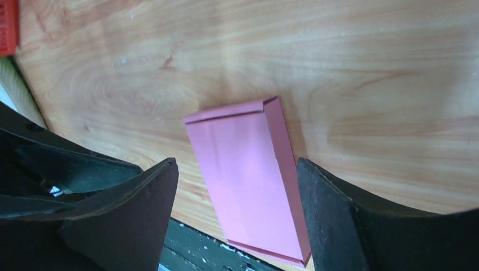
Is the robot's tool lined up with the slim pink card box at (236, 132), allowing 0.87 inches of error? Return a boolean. True
